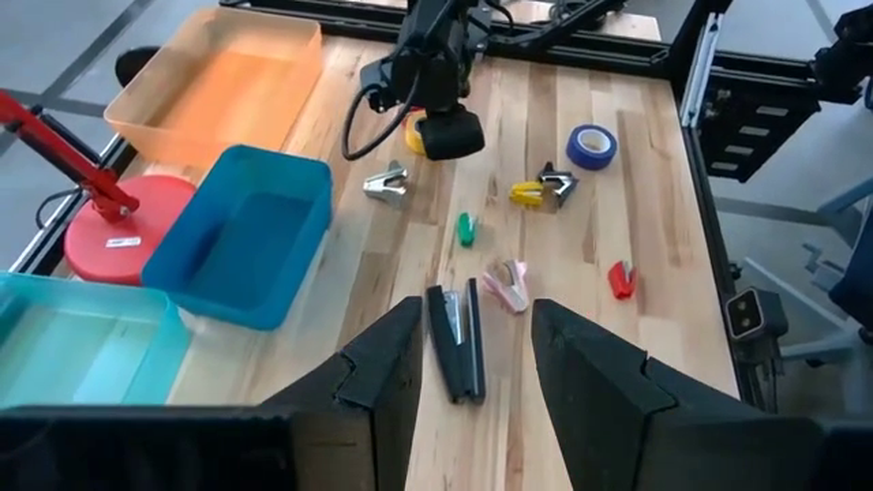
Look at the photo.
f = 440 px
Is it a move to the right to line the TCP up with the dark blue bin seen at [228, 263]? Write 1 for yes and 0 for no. 0
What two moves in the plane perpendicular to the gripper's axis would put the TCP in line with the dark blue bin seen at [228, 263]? Left by 24.4 cm, down by 12.5 cm.
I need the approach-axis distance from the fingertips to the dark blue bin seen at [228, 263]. Around 35.3 cm.
